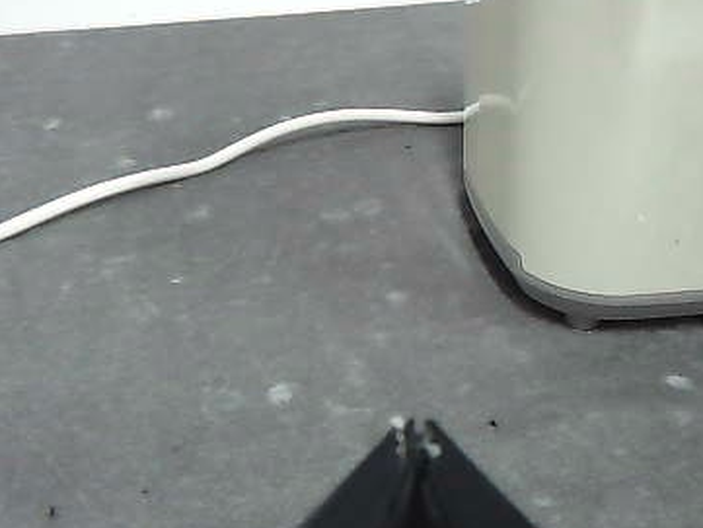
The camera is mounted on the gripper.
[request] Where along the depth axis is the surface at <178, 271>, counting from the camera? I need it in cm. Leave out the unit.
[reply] 40.9
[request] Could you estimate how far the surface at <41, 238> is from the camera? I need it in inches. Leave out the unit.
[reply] 17.4
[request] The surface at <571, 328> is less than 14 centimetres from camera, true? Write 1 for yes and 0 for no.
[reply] 0
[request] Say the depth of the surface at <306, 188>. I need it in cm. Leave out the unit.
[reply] 47.4
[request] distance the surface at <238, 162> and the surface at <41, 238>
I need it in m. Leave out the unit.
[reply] 0.116
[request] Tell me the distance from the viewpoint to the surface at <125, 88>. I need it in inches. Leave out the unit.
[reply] 24.2
